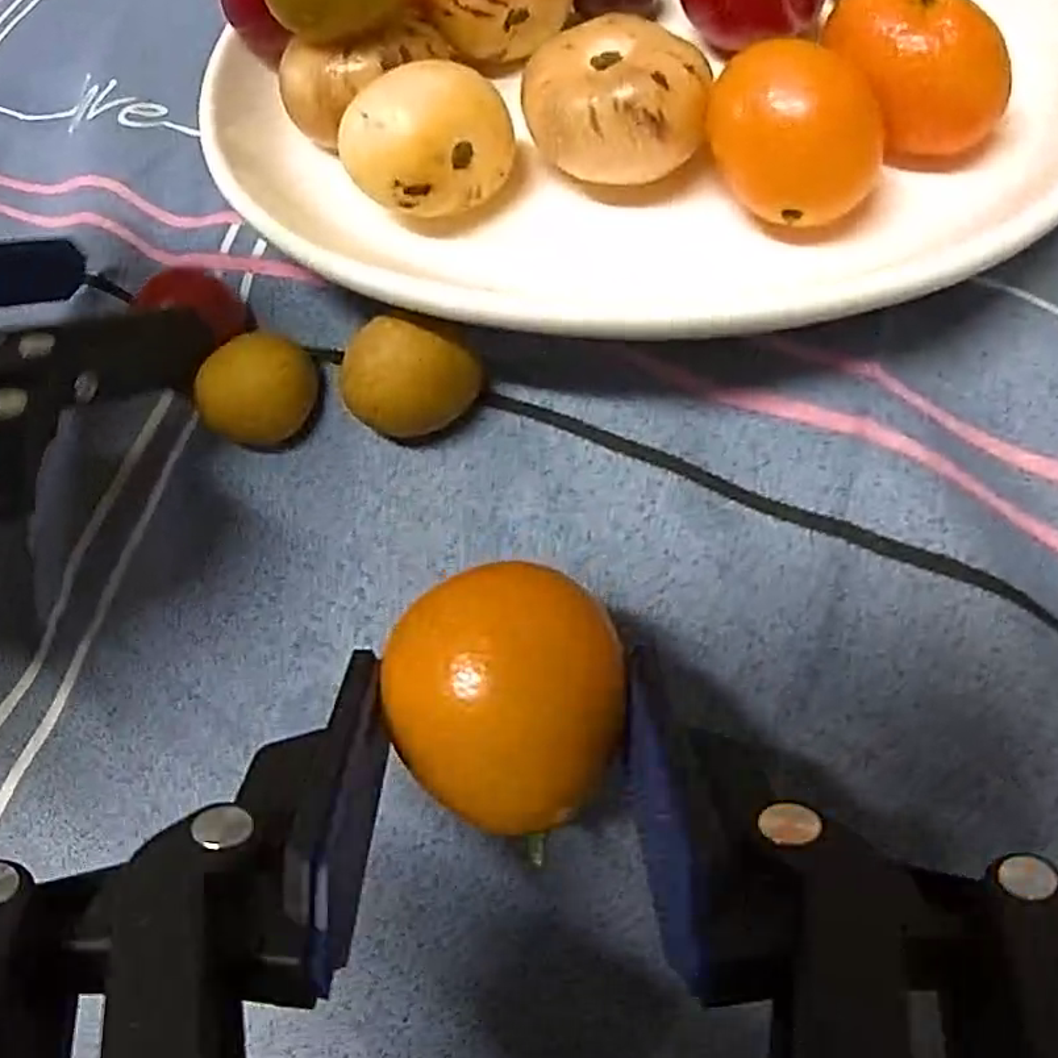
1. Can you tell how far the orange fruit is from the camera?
10.2 cm.
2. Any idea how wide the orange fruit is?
3.7 cm.
